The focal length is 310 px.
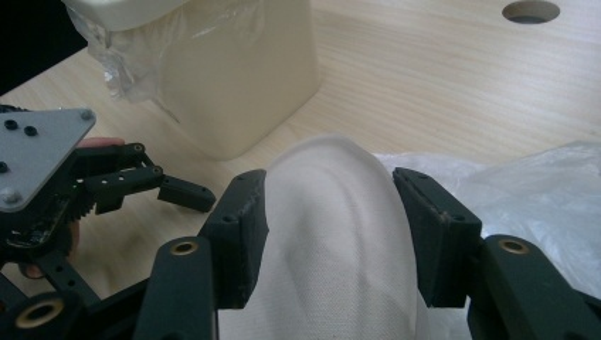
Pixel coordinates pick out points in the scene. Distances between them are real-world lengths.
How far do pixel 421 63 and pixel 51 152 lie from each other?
0.990 feet

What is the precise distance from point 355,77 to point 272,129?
102mm

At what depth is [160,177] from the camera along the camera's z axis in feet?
0.72

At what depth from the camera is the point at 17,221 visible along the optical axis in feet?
0.50

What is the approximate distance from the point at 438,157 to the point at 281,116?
139 millimetres

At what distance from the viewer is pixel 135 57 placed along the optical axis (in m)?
0.19

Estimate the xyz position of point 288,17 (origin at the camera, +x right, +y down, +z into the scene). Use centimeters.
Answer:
(-0.9, -11.7, 23.7)

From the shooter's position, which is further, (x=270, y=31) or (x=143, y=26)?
(x=270, y=31)

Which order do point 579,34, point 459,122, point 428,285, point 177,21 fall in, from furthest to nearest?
1. point 579,34
2. point 459,122
3. point 177,21
4. point 428,285

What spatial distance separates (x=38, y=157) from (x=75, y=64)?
0.43m

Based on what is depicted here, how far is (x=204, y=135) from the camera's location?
0.827 feet

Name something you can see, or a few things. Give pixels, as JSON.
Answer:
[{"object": "white paper plate", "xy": [333, 213]}]

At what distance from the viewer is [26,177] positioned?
0.13 meters

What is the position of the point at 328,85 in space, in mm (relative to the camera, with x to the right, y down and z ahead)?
(28, -85, 312)

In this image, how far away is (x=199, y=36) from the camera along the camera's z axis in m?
0.20

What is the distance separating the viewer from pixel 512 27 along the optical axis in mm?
308

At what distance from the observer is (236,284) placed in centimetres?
7.5
